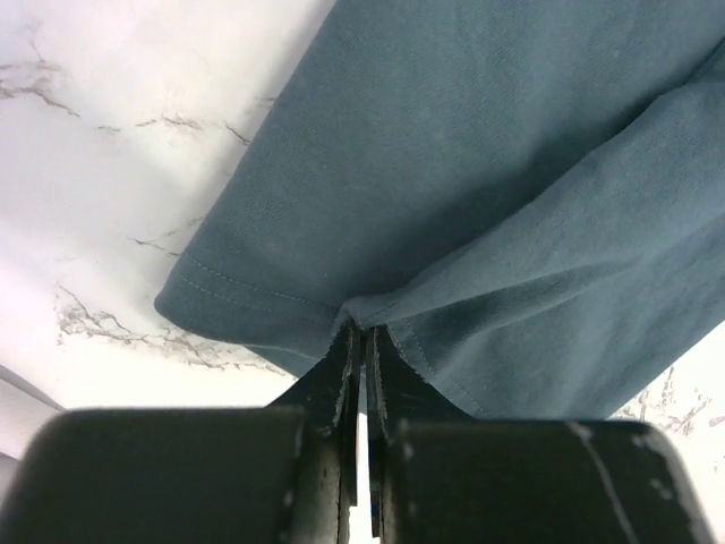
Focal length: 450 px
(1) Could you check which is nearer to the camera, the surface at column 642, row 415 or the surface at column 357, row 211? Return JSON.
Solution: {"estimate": "surface at column 357, row 211"}
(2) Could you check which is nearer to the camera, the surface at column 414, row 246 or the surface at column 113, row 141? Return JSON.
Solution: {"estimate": "surface at column 113, row 141"}
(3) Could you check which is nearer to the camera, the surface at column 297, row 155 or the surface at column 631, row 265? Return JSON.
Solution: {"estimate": "surface at column 297, row 155"}
